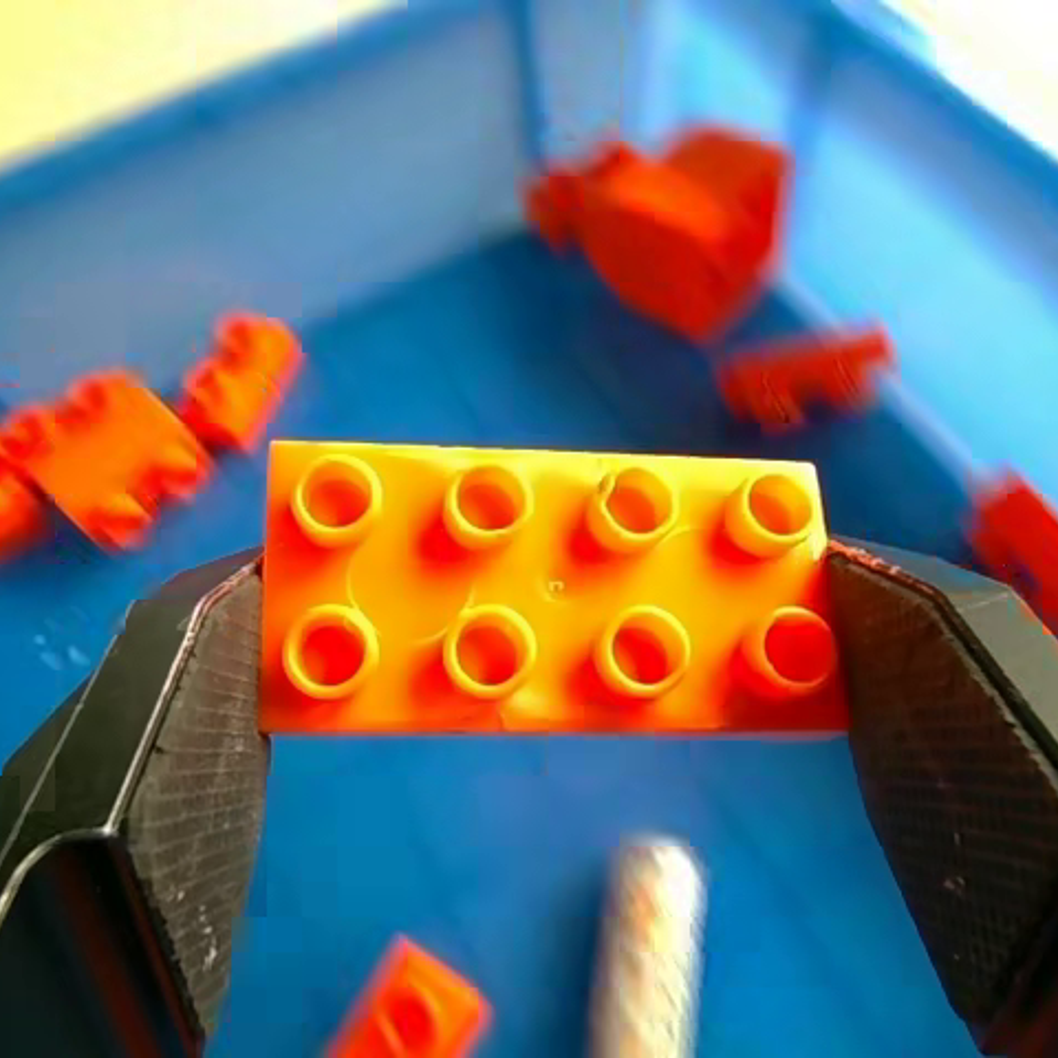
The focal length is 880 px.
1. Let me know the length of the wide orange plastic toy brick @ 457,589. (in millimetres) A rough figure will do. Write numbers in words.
fifty-nine millimetres
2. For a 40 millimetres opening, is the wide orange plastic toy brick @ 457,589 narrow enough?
yes
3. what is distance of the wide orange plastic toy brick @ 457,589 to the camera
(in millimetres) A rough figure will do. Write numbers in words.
ninety-one millimetres
